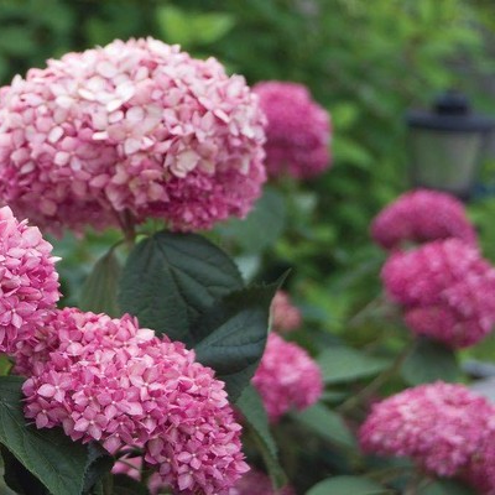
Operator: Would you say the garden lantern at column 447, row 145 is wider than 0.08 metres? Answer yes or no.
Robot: yes
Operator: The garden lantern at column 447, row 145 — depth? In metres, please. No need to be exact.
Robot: 3.0 metres
